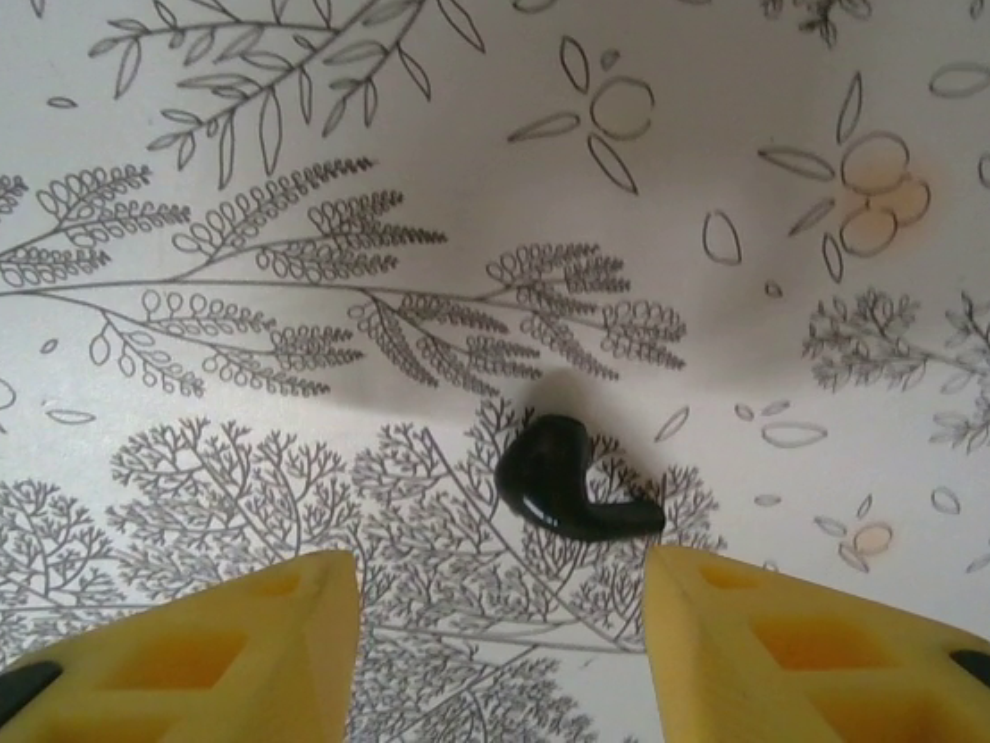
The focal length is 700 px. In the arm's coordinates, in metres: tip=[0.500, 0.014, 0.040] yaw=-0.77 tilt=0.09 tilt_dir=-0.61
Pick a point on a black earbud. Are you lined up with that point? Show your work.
Black earbud: pixel (542, 470)
Where the gripper would land: (486, 473)
Offset right in the image ≈ 0.007 m
Offset up in the image ≈ 0.007 m
Image right, in the arm's axes = (cos(yaw), sin(yaw)) = (cos(-0.77), sin(-0.77)) = (0.718, -0.696)
Image up, in the arm's axes = (-sin(yaw), cos(yaw)) = (0.696, 0.718)
Move = offset right × image right + offset up × image up = 0.007 × (0.718, -0.696) + 0.007 × (0.696, 0.718) = (0.010, 0.000) m
Target = tip + move = (0.500, 0.014) + (0.010, 0.000) = (0.510, 0.014) m
Distance to move = √(0.010² + 0.000²) = 0.010 m
Lined up (within 0.02 m)? 0.010 < 0.02, so yes
